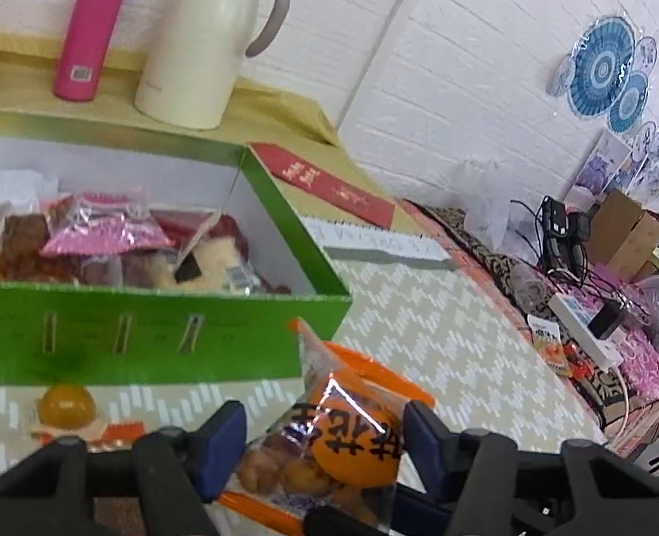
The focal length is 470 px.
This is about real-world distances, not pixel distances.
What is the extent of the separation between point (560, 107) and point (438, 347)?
38.39 inches

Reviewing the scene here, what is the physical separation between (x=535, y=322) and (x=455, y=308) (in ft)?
1.121

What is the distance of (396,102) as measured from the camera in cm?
87.2

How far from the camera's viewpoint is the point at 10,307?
6.79 inches

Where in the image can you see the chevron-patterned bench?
(448, 332)

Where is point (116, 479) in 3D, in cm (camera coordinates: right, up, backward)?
(-4.4, -4.3, -8.3)

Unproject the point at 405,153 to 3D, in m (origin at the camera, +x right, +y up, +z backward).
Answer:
(0.159, 0.241, -0.966)

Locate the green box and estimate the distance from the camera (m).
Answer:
(81, 338), 0.202 m

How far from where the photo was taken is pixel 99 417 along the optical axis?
0.210 metres

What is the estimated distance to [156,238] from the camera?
0.267m

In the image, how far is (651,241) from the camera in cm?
135.8

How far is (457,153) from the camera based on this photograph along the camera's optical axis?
1032mm

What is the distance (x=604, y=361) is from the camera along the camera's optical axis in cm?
73.9

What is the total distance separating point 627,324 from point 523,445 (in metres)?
0.913

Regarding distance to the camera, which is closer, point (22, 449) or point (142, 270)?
point (22, 449)

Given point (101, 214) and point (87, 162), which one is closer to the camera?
point (101, 214)

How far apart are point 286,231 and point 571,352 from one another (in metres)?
0.593

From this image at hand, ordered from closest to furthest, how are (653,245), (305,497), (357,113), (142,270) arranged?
(305,497)
(142,270)
(357,113)
(653,245)

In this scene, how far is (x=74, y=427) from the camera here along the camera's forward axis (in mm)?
190
